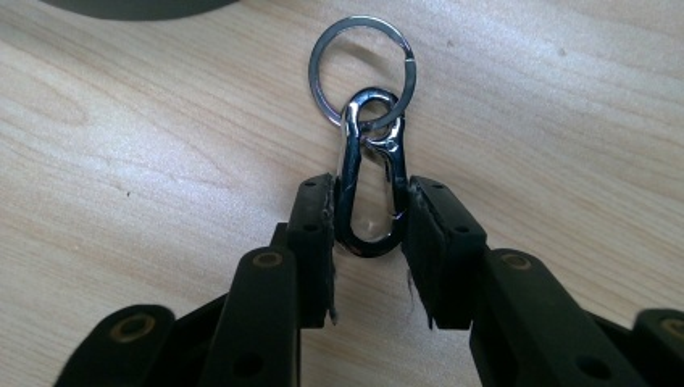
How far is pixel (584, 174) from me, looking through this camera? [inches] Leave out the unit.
4.2

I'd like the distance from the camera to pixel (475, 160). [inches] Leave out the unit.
4.2

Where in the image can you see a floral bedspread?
Not in frame.

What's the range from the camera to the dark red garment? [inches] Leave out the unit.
No dark red garment in view.

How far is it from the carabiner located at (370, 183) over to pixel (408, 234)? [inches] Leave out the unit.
0.7

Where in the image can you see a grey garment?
Can't see any grey garment.

